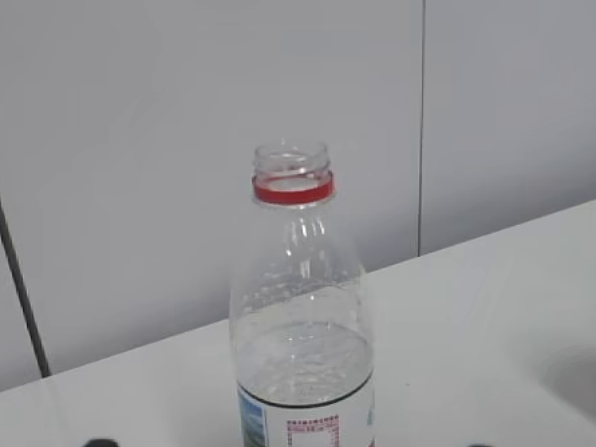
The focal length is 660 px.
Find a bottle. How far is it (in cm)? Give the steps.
Location: (300, 320)
Endpoints: (237, 377), (372, 363)
Apparent size = √((372 - 237)² + (377 - 363)²) = 136 px
Actual size ≈ 5.5 cm
Depth = focal length · actual size / apparent size = 660 · 5.5 / 136 = 26.7 cm
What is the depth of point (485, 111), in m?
0.685
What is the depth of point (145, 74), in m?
0.497
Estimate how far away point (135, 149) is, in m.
0.516
